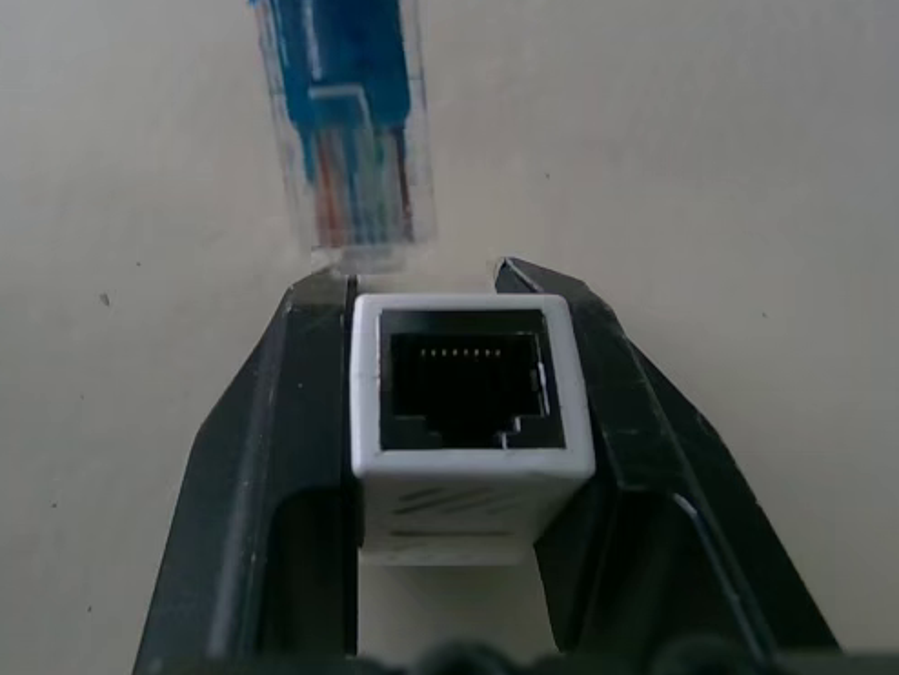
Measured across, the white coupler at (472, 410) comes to 2 centimeters.
